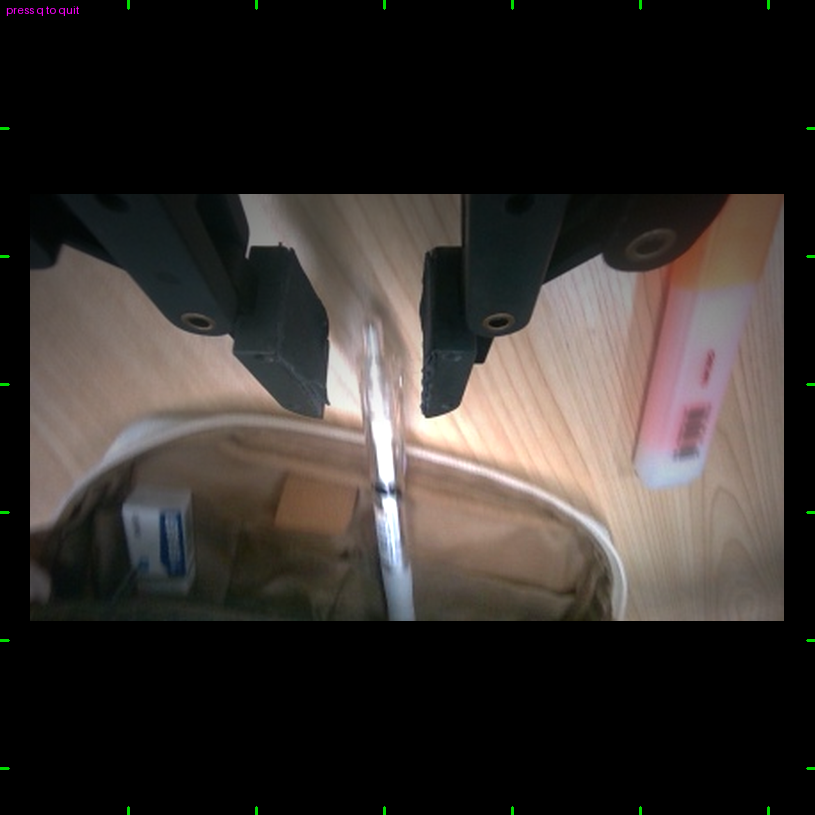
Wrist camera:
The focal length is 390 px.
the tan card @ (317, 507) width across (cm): 2.6
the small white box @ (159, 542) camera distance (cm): 13.5
